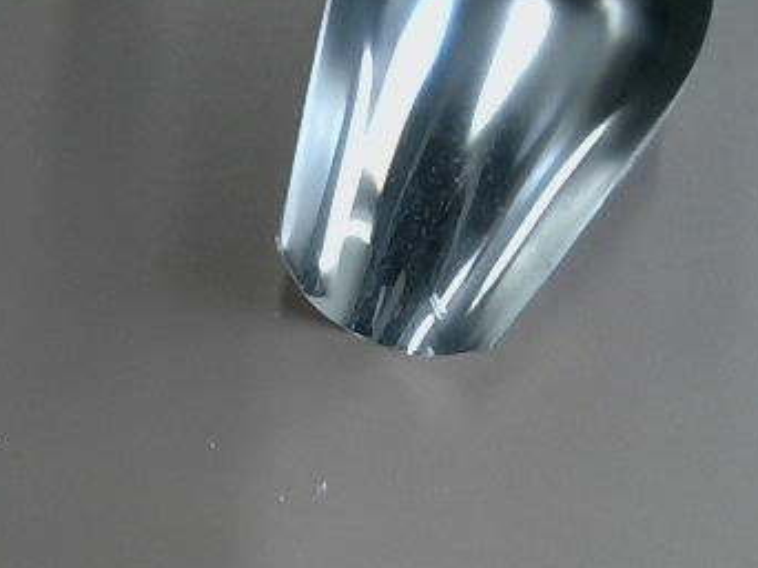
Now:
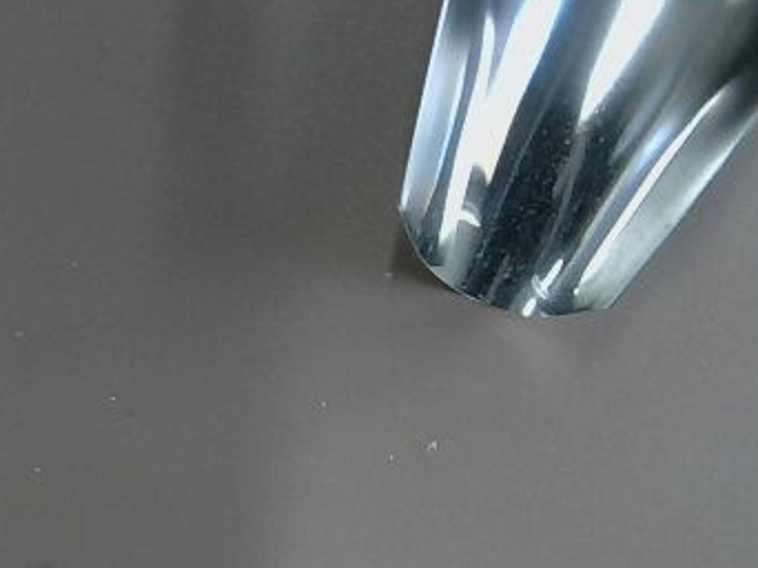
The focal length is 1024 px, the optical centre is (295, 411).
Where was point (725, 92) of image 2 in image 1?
[608, 127]
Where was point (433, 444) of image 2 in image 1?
[324, 485]
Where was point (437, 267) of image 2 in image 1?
[320, 299]
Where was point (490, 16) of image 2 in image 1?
[368, 51]
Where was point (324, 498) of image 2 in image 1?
[214, 539]
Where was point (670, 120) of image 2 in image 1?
[553, 157]
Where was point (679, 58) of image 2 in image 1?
[561, 94]
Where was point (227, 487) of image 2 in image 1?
[115, 528]
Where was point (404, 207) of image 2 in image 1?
[285, 245]
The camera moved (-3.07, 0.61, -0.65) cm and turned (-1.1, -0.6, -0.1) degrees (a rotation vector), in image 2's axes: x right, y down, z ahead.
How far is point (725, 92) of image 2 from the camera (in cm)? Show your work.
In image 1: (608, 127)
Lens distortion: small
Corrected for the turn = (608, 127) rotated by (1.1, 0.6, 0.1) degrees = (622, 105)
Disparity in x = 622 - 725 = -103 px
Pixels from centre = 622 - 295 = 327 px
Depth = (focal length × move right - pixels from centre × move ahead) / disparity = (1024 × (-3.07) - 327 × (-0.65)) / (-103) = (-3143.68 - (-212.55)) / (-103) = -2931.13 / (-103) = 28.5 cm
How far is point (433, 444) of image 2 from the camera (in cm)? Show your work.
In image 1: (324, 485)
Lens distortion: small
Corrected for the turn = (324, 485) rotated by (1.1, 0.6, 0.1) degrees = (335, 465)
Disparity in x = 335 - 433 = -98 px
Pixels from centre = 335 - 295 = 40 px
Depth = (focal length × move right - pixels from centre × move ahead) / disparity = (1024 × (-3.07) - 40 × (-0.65)) / (-98) = (-3143.68 - (-26)) / (-98) = -3117.68 / (-98) = 31.8 cm
